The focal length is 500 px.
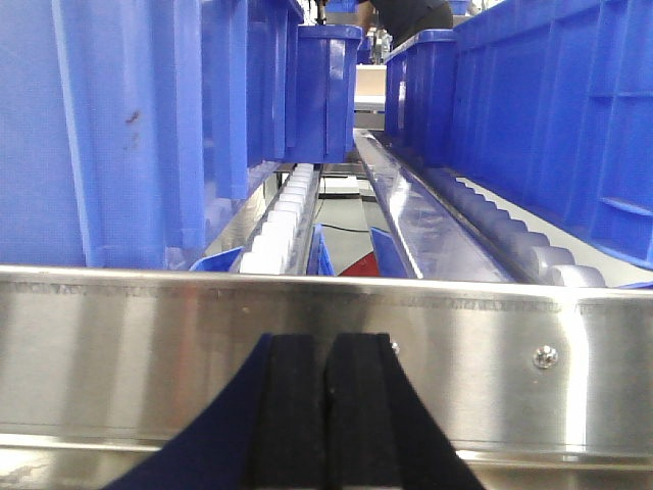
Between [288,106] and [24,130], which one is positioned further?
[288,106]

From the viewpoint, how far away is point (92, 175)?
217 mm

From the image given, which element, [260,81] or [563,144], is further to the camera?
[260,81]

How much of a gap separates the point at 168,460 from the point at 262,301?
0.126 meters

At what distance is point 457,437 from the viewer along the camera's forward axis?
0.206 m

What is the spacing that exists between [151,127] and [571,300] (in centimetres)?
18.7

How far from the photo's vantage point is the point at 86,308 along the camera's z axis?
198mm

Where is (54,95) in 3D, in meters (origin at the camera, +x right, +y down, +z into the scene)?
(-0.103, -0.051, 0.203)

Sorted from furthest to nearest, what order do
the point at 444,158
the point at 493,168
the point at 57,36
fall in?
the point at 444,158
the point at 493,168
the point at 57,36

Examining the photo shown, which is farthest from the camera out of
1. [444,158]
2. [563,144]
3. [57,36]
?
[444,158]

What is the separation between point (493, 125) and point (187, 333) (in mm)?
377

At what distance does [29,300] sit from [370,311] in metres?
0.133

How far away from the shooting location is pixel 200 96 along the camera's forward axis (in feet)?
0.758

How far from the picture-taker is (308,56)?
26.63 inches

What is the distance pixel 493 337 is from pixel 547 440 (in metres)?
0.048

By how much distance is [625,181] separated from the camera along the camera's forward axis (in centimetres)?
27.5

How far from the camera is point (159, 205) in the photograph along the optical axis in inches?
9.14

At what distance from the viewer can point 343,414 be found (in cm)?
8.3

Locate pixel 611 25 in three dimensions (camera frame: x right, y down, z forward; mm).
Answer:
(161, -107, 274)

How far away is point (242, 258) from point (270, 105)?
302 mm

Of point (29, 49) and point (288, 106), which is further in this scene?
point (288, 106)

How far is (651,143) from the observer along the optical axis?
24.9cm

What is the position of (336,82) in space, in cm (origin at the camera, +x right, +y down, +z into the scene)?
(3.0, -19.2, 68.4)
